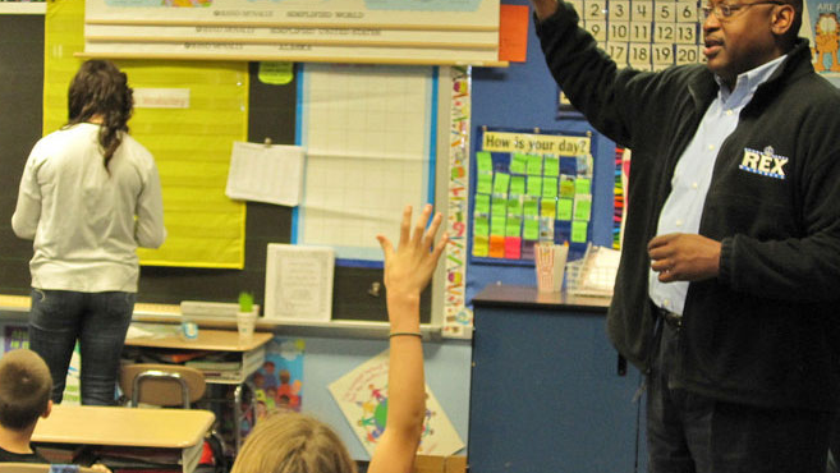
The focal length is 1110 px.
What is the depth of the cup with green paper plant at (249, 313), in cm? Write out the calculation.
Edge pixels: (249, 293), (244, 340)
Physical size ≈ 20.3 cm
Size in pixels = √((249 − 244)² + (340 − 293)²) = 47 px
Distance from the camera = focal length × physical size ÷ size in pixels = 1110 × 20.3 ÷ 47 = 479.4 cm
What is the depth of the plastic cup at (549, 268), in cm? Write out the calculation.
Edge pixels: (551, 242), (549, 294)
Physical size ≈ 21.0 cm
Size in pixels = √((551 − 549)² + (294 − 242)²) = 52 px
Distance from the camera = focal length × physical size ÷ size in pixels = 1110 × 21.0 ÷ 52 = 448.3 cm
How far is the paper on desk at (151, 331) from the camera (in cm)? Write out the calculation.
Edge pixels: (127, 331), (176, 330)
Physical size ≈ 20.8 cm
Size in pixels = √((176 − 127)² + (331 − 330)²) = 49 px
Distance from the camera = focal length × physical size ÷ size in pixels = 1110 × 20.8 ÷ 49 = 471.2 cm
